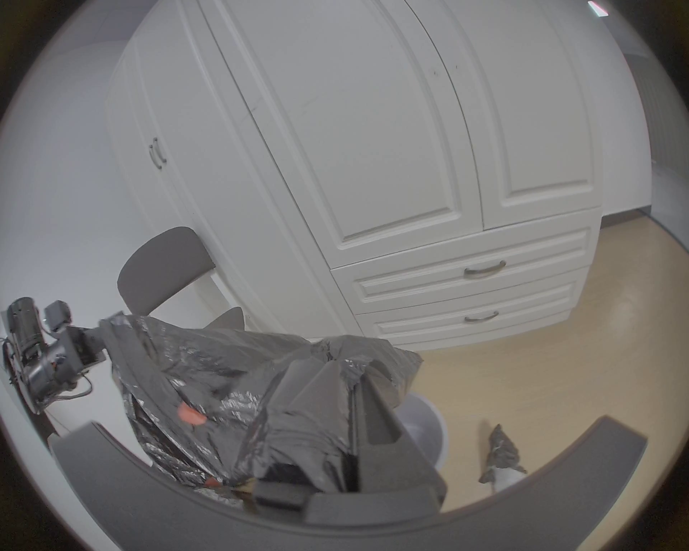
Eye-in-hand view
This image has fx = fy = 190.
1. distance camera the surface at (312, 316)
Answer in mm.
657 mm
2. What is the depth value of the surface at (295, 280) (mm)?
568 mm
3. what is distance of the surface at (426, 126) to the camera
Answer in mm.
271 mm
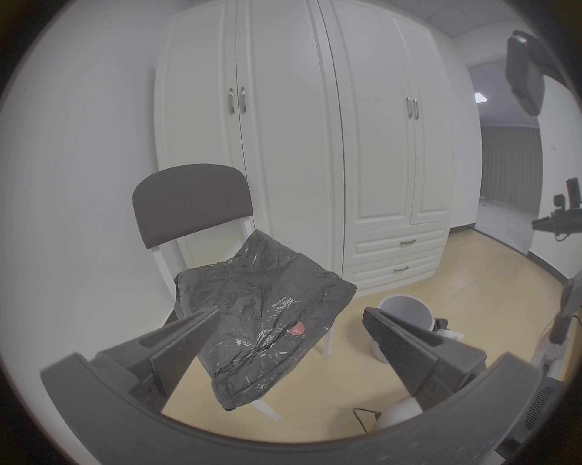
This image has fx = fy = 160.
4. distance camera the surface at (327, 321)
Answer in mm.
297 mm
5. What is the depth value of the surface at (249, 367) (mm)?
194 mm
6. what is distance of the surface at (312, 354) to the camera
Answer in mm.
594 mm
